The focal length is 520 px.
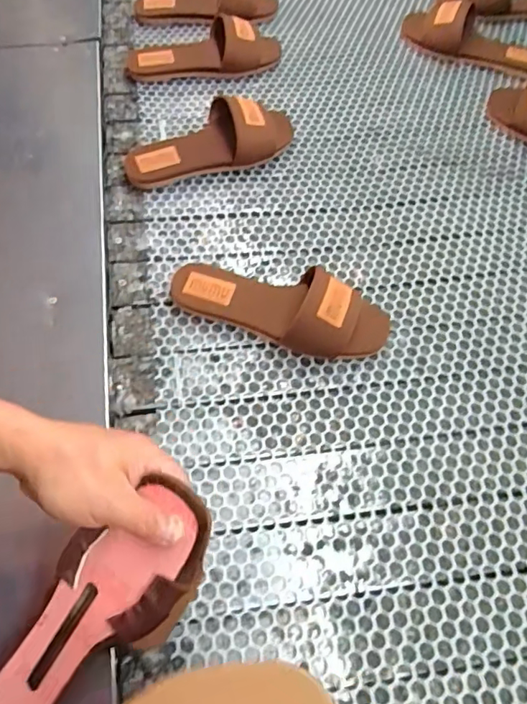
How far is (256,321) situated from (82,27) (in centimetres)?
63.5

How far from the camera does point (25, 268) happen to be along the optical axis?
632 millimetres

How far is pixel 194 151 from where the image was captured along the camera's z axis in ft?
2.274

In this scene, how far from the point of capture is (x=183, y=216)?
67.5 cm

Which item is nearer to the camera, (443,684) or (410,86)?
(443,684)

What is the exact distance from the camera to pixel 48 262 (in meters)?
0.642

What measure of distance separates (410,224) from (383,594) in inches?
17.76

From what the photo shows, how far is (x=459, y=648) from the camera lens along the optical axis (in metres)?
0.463

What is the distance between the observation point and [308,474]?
524 millimetres

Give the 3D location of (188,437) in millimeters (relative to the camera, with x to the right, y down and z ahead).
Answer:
(-77, 87, 527)

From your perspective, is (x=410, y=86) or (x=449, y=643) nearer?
(x=449, y=643)

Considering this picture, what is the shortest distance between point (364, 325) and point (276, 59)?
53.1cm

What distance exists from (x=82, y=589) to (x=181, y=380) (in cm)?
23.5

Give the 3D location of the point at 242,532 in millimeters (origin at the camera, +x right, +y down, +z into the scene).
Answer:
(-21, 168, 490)

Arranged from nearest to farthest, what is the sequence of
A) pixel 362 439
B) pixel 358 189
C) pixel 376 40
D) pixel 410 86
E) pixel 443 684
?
pixel 443 684
pixel 362 439
pixel 358 189
pixel 410 86
pixel 376 40

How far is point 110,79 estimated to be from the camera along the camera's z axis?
0.809 metres

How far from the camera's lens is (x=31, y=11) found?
0.906 m

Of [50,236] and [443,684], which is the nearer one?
[443,684]

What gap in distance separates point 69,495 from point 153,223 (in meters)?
0.422

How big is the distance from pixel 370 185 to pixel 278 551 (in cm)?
50.0

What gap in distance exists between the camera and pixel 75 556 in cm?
37.7

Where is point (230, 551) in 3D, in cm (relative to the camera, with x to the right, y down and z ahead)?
(-3.1, 18.3, 48.2)

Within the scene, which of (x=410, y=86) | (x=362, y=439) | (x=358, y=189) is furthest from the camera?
(x=410, y=86)
